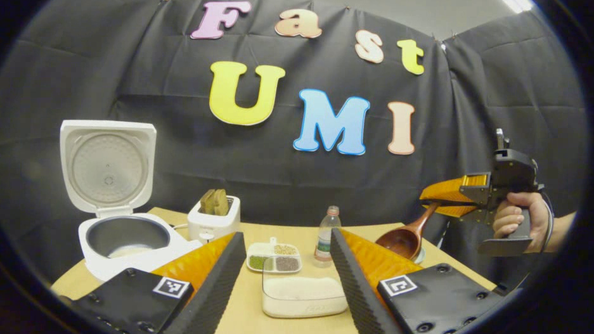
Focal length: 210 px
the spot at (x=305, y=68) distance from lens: 878 mm.
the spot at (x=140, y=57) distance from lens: 682 mm.
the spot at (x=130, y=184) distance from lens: 407 mm.
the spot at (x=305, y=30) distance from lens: 842 mm.
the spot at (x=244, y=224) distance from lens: 860 mm.
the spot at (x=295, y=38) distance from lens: 846 mm.
